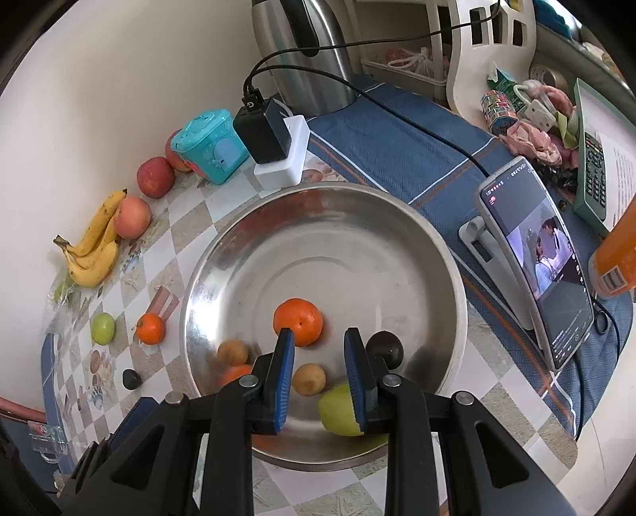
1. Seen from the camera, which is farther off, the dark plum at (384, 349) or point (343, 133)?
Point (343, 133)
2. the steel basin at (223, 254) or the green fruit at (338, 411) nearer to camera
The green fruit
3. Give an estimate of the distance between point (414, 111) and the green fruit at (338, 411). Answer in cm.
Approximately 37.1 cm
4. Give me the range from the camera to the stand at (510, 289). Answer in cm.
Approximately 15.6 cm
